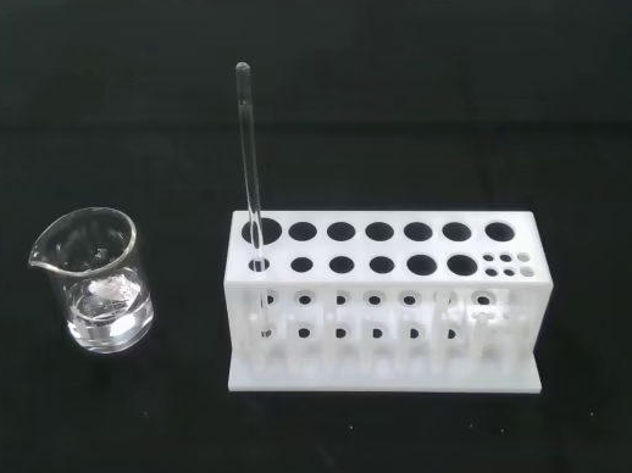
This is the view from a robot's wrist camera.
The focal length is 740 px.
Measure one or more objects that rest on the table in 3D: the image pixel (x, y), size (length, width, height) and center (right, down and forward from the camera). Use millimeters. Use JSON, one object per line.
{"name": "white test tube rack", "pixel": [342, 300], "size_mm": [225, 95, 93], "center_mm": [50, 49, 562]}
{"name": "glass beaker", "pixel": [89, 255], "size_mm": [72, 68, 99], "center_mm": [-166, 36, 569]}

